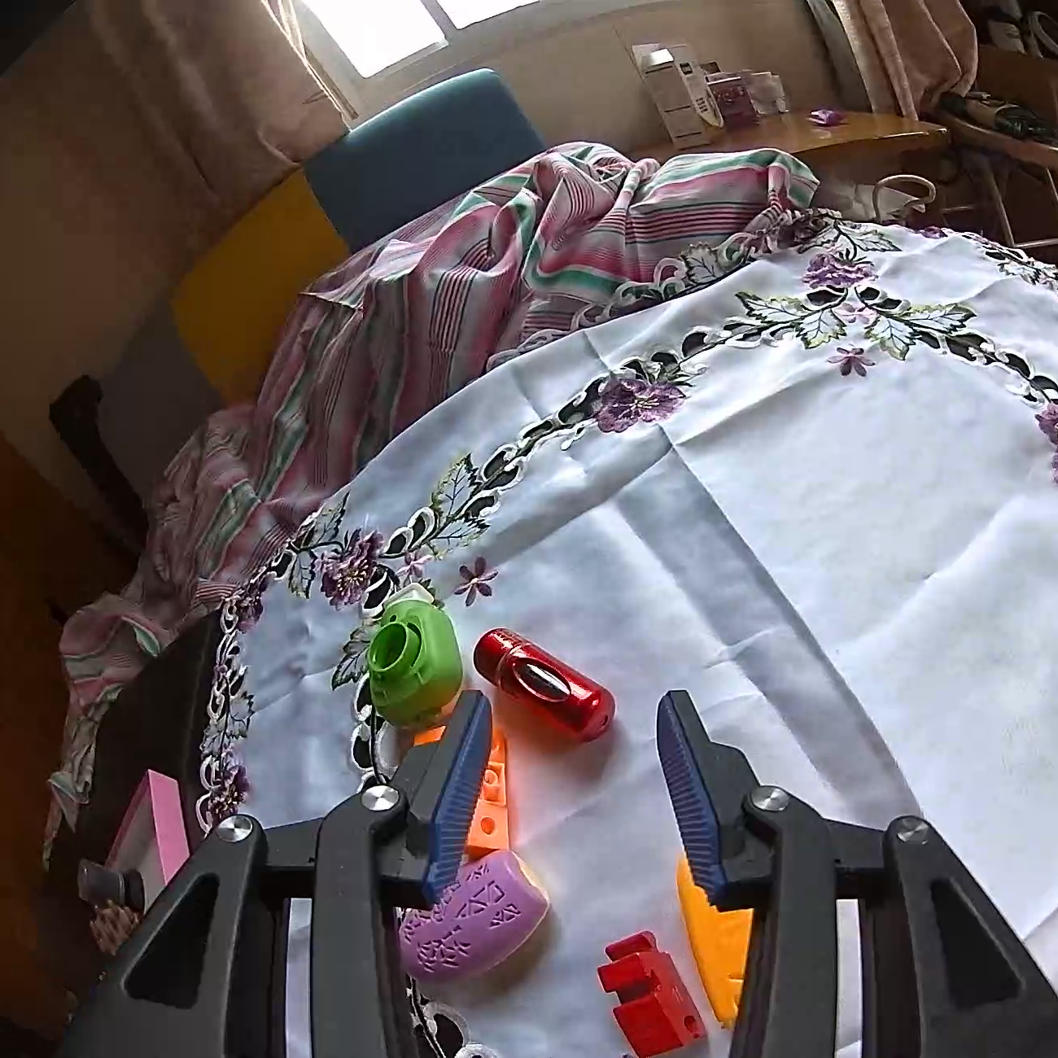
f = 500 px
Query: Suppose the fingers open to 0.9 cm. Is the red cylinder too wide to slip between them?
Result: yes
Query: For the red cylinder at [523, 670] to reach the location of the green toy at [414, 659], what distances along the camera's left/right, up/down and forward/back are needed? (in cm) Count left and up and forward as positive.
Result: (5.3, 0.1, 1.4)
